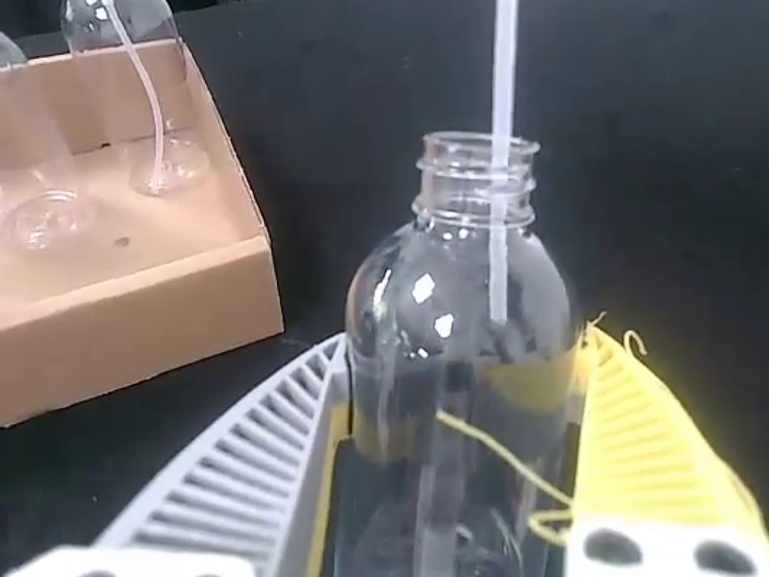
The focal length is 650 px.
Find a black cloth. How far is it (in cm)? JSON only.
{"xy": [719, 97], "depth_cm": 44.3}
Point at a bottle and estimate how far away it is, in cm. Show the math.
Pixel: (117, 19)
Opposite edges: (81, 60), (174, 22)
Apparent span = √((174 − 81)² + (60 − 22)²) = 100 px
Actual span ≈ 4.1 cm
Distance from the camera = focal length × actual span ÷ apparent span = 650 × 4.1 ÷ 100 = 26.6 cm
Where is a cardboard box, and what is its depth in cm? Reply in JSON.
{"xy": [168, 284], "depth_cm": 23.4}
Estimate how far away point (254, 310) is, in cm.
26.2
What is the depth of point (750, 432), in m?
0.273
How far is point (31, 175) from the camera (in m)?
0.335
